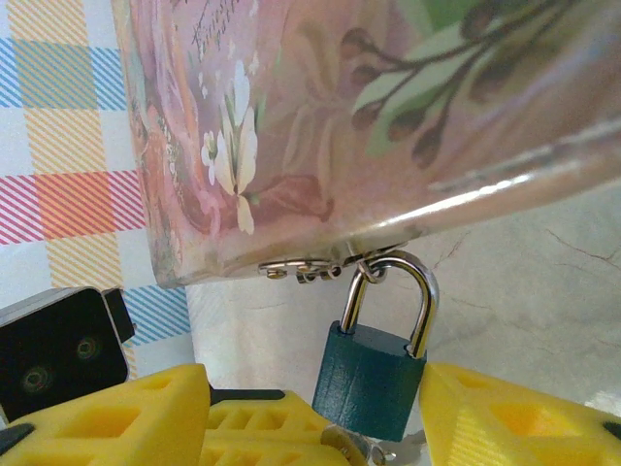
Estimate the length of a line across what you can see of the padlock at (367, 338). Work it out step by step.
Physical span ≈ 2.4 cm
Endpoints: (330, 329), (425, 354)
Apparent span = sqrt((425 - 330)^2 + (354 - 329)^2) = 98 px
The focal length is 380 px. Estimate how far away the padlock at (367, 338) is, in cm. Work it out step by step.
Depth = focal length * physical span / apparent span = 380 * 2.4 / 98 = 9.3 cm
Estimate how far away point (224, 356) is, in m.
0.415
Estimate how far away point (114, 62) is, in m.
0.552
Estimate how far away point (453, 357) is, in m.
0.144
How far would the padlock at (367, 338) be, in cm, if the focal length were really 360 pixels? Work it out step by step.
Depth = focal length * physical span / apparent span = 360 * 2.4 / 98 = 8.8 cm
